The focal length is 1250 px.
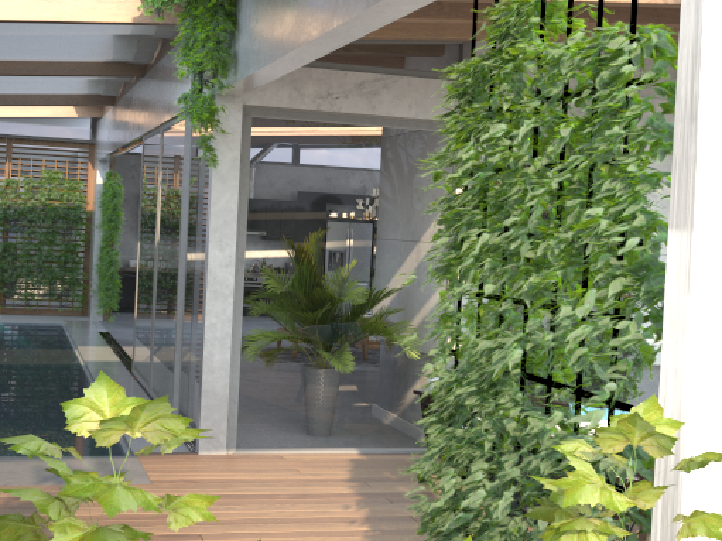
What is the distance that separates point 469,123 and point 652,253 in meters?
1.25

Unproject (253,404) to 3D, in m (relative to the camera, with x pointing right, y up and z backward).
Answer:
(-0.82, -1.03, -9.64)

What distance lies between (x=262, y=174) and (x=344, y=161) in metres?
0.65

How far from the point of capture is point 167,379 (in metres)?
11.5

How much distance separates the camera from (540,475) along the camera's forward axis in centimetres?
344

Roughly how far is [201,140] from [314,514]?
2926 mm

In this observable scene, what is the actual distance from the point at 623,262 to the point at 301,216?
6.50 metres

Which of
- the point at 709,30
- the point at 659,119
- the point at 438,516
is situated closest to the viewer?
the point at 709,30

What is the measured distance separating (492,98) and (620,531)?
2.24 metres

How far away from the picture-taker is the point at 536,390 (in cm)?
371

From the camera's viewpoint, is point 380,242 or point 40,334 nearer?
point 380,242

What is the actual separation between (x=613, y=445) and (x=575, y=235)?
132 centimetres

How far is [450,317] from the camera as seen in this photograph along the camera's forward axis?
456 cm

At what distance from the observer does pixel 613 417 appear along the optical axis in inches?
94.6

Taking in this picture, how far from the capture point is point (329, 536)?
7155mm

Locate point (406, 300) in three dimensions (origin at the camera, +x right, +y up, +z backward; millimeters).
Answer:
(360, -235, -9929)

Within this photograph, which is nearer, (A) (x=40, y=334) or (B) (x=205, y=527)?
(B) (x=205, y=527)

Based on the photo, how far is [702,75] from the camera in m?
2.84

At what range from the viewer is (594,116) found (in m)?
3.36

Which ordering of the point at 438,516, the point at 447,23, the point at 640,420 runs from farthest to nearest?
the point at 447,23
the point at 438,516
the point at 640,420

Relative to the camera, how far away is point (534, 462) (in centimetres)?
369

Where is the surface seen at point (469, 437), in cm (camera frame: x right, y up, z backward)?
(37, -57, -425)

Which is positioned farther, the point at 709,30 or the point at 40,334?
the point at 40,334
